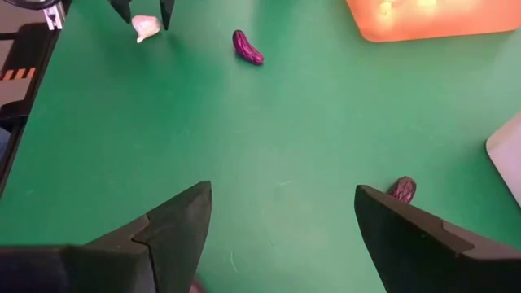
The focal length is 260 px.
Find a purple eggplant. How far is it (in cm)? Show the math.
Position in the image: (245, 49)
Endpoints: (233, 33), (259, 64)
Span in pixels = √((259 − 233)² + (64 − 33)²) = 40 px
True span ≈ 5.5 cm
Depth = focal length × true span ÷ span in pixels = 260 × 5.5 ÷ 40 = 35.8 cm
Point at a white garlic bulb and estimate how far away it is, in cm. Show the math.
Position in the image: (145, 24)
Endpoints: (135, 29), (159, 23)
Span in pixels = √((159 − 135)² + (29 − 23)²) = 25 px
True span ≈ 3.3 cm
Depth = focal length × true span ÷ span in pixels = 260 × 3.3 ÷ 25 = 34.3 cm
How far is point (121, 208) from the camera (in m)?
0.257
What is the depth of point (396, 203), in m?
0.086
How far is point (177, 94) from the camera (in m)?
0.327
